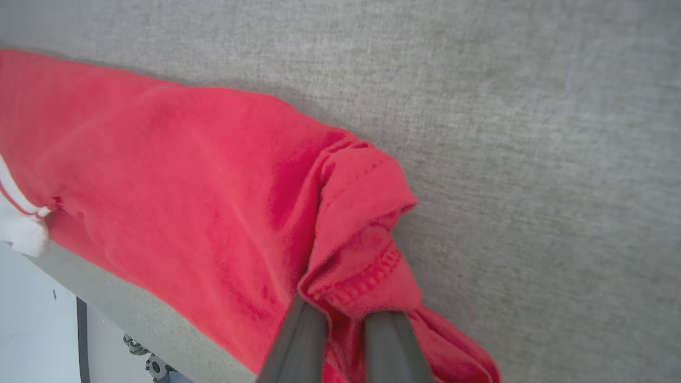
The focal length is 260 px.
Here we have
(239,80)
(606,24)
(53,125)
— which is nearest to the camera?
(606,24)

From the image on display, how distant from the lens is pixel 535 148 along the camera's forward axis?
7.3cm

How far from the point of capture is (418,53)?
82 mm

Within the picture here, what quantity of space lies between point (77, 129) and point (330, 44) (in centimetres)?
14.3

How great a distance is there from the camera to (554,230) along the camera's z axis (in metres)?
0.07

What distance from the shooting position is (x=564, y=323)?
0.08m

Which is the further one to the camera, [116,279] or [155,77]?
[116,279]

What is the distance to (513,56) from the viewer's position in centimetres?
7.3

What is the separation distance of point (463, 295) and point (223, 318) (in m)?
0.10

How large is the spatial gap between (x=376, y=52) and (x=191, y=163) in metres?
0.09

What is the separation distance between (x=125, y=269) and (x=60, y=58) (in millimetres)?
146

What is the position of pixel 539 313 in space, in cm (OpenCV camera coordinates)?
(6.1, 3.8, 7.8)

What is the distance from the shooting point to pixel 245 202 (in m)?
0.10

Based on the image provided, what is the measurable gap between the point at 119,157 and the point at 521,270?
0.17 meters

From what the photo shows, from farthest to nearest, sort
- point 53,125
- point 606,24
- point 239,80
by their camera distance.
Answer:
1. point 53,125
2. point 239,80
3. point 606,24

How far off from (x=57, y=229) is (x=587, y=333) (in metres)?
0.30

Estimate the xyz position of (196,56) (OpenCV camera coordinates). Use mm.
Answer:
(-64, -59, 114)

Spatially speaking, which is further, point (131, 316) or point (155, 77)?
point (131, 316)

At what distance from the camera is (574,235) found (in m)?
0.07

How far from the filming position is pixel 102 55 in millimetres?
142

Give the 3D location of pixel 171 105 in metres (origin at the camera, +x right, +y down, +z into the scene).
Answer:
(-0.069, -0.034, 0.105)

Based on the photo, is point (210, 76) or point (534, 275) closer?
point (534, 275)

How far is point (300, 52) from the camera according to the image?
0.314ft
